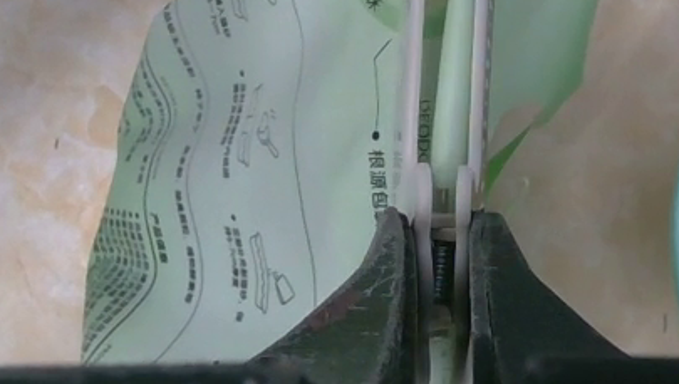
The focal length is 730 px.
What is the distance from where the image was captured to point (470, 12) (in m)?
0.151

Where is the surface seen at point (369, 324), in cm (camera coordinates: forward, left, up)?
(9.0, -0.4, -1.6)

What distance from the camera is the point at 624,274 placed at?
1.031 feet

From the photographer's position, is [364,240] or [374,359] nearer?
[374,359]

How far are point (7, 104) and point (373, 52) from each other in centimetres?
27.4

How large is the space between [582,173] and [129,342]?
0.650 ft

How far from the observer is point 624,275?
314mm

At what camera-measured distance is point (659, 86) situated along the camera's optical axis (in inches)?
12.54

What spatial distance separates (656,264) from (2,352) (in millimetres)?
308

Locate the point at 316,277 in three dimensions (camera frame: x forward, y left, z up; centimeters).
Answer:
(21.3, 0.5, -2.4)

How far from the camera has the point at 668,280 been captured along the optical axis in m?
0.309

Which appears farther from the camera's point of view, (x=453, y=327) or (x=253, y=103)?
(x=253, y=103)

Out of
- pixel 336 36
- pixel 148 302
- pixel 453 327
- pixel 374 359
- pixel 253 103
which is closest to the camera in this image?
pixel 374 359

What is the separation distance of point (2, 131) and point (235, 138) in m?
0.219

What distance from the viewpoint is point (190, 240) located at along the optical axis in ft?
0.805

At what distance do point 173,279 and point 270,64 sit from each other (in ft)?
0.269

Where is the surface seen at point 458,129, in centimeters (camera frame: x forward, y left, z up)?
(14.7, -2.5, 1.3)

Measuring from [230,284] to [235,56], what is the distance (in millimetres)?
70

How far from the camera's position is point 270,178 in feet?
0.706

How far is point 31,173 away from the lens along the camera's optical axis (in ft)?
1.281

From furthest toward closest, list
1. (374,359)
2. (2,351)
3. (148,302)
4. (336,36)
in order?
(2,351) > (148,302) > (336,36) > (374,359)

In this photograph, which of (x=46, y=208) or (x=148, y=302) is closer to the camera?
(x=148, y=302)

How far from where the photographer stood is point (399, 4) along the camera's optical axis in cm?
18.0
